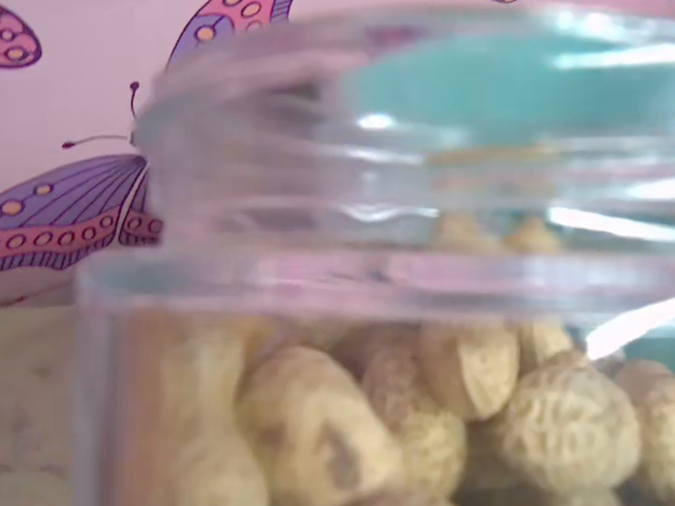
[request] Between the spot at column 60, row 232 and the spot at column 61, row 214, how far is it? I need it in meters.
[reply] roughly 0.018 meters
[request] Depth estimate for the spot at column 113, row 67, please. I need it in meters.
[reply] roughly 0.505 meters
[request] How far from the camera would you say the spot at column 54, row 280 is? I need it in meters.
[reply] roughly 0.596 meters
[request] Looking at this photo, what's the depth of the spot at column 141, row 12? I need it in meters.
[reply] roughly 0.487 meters
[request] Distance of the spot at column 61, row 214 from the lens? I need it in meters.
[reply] roughly 0.561 meters
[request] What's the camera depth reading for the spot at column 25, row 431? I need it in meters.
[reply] roughly 0.482 meters
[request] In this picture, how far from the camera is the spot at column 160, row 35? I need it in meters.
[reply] roughly 0.503 meters
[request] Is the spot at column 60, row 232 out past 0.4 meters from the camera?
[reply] yes
